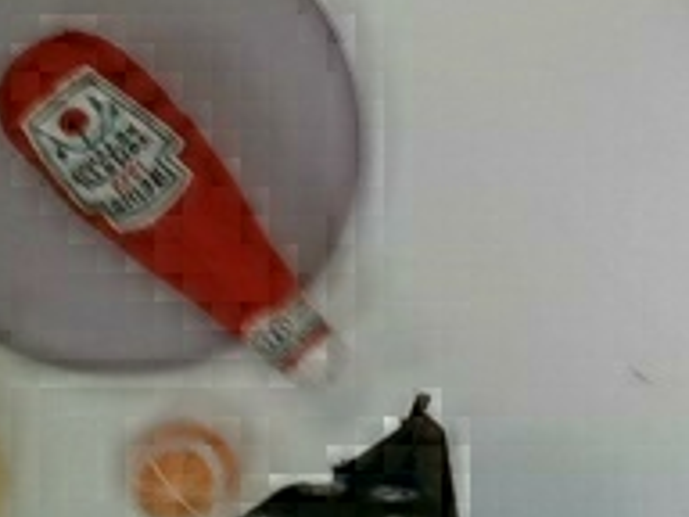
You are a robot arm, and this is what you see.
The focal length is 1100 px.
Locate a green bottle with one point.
not in frame
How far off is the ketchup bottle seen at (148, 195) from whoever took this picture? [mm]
approx. 549 mm
